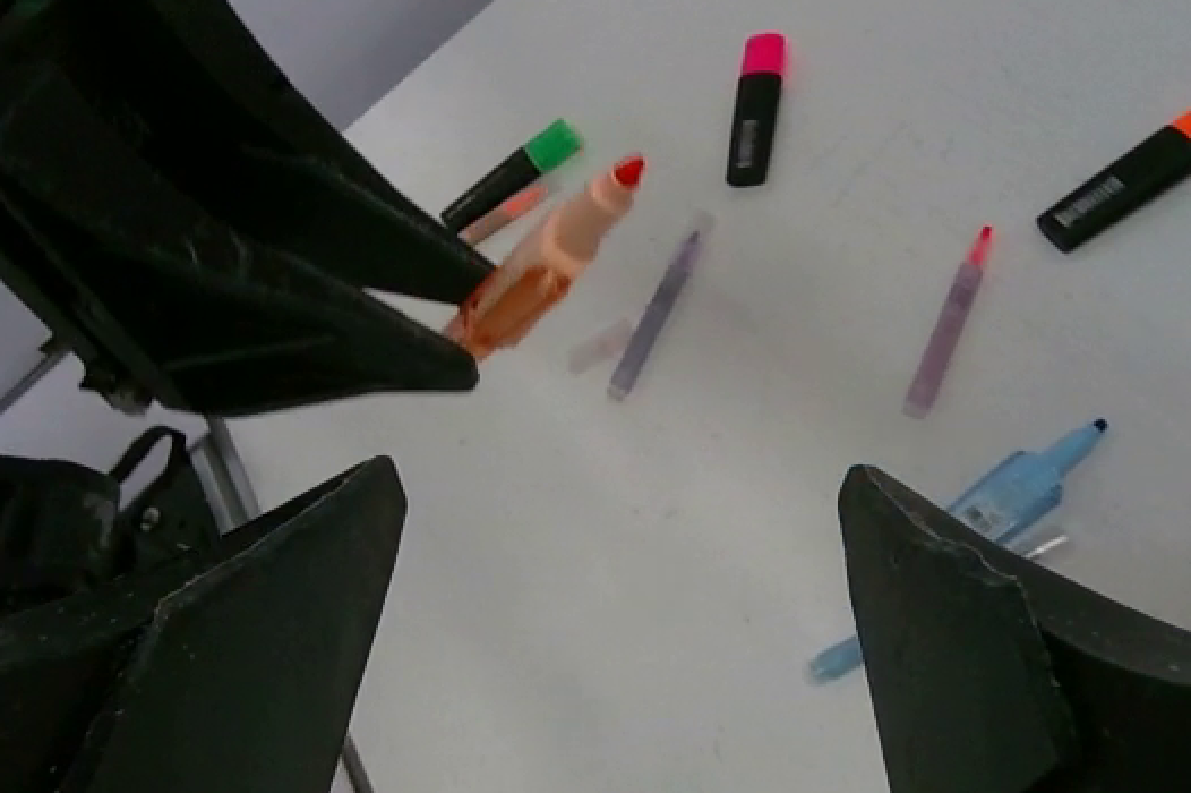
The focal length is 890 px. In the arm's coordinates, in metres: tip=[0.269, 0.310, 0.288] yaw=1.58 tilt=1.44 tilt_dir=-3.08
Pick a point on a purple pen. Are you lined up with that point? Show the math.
Purple pen: pixel (924, 386)
Where the gripper would land, going straight down: (890, 740)
Error right in the picture ≈ 0.037 m
Error up in the picture ≈ 0.153 m
Picture right, in the arm's axes = (cos(yaw), sin(yaw)) = (cos(1.58), sin(1.58)) = (-0.009, 1.000)
Picture up, in the arm's axes = (-sin(yaw), cos(yaw)) = (-1.000, -0.009)
Move = error right × picture right + error up × picture up = 0.037 × (-0.009, 1.000) + 0.153 × (-1.000, -0.009) = (-0.153, 0.036) m
New position = tip + move = (0.269, 0.310) + (-0.153, 0.036) = (0.116, 0.346) m
Length of the move = √((-0.153)² + 0.036²) = 0.157 m
Lined up (within 0.02 m)? 0.157 ≥ 0.02, so no
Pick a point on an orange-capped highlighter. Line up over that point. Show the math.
Orange-capped highlighter: pixel (553, 254)
Where the gripper would land, going straight down: (890, 740)
Error right in the picture ≈ -0.025 m
Error up in the picture ≈ 0.068 m
Picture right, in the arm's axes = (cos(yaw), sin(yaw)) = (cos(1.58), sin(1.58)) = (-0.009, 1.000)
Picture up, in the arm's axes = (-sin(yaw), cos(yaw)) = (-1.000, -0.009)
Move = error right × picture right + error up × picture up = -0.025 × (-0.009, 1.000) + 0.068 × (-1.000, -0.009) = (-0.068, -0.026) m
New position = tip + move = (0.269, 0.310) + (-0.068, -0.026) = (0.201, 0.284) m
Length of the move = √((-0.068)² + (-0.026)²) = 0.073 m
Lined up to begin with (within 0.02 m)? 0.073 ≥ 0.02, so no
